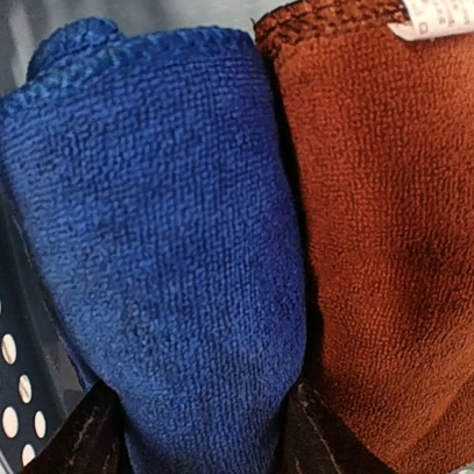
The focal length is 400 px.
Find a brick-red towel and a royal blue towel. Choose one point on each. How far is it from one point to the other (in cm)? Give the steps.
Brick-red towel: pixel (398, 126), depth ≈ 6.2 cm
Royal blue towel: pixel (135, 148), depth ≈ 6.2 cm
Offset in the image plane ≈ 4.5 cm
Depth offset = 6.2 − 6.2 = 0.0 cm
Total distance = √(offset in the image plane² + depth offset²) = √(4.5² + 0.0²) = 4.5 cm
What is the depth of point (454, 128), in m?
0.059
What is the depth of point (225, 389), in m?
0.070
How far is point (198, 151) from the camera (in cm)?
6.4
